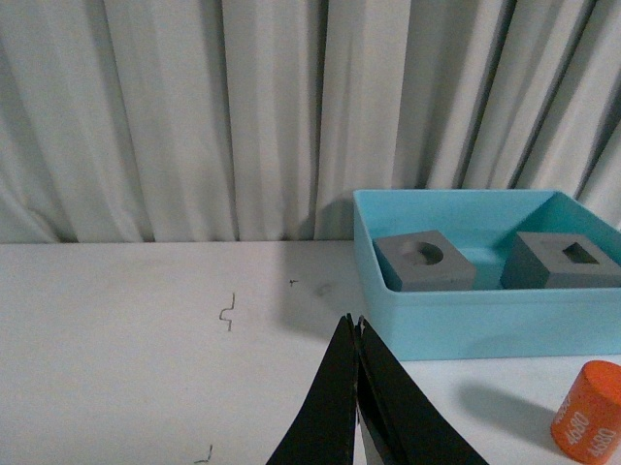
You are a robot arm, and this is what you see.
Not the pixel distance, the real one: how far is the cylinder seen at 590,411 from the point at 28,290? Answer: roughly 636 millimetres
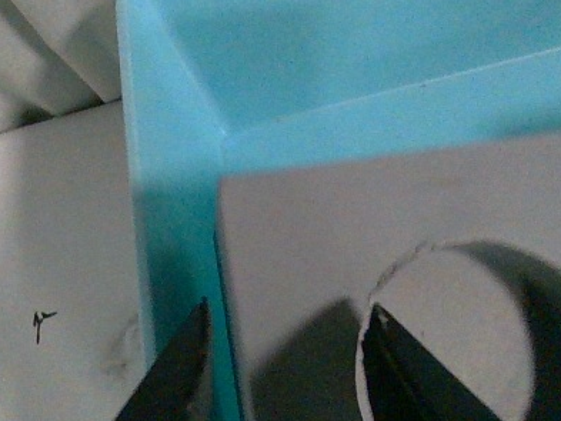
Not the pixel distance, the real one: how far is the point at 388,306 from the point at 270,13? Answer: roughly 141 millimetres
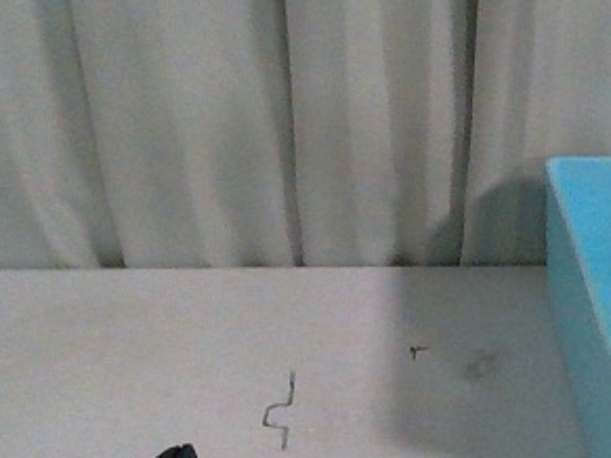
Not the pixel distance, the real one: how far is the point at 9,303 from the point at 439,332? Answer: roughly 306 millimetres
